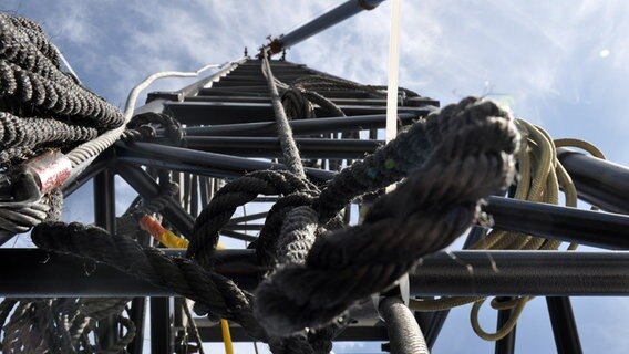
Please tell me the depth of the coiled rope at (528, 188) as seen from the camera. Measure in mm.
Maybe 2523 millimeters.

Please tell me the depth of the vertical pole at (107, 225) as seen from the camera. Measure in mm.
Maybe 2974 millimeters.

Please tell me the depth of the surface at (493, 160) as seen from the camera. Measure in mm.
Maybe 1311 millimeters.

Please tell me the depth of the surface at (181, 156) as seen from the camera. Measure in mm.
Maybe 2733 millimeters.

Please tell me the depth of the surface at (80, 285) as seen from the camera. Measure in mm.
Maybe 1937 millimeters.

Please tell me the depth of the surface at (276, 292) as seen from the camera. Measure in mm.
Maybe 1381 millimeters.

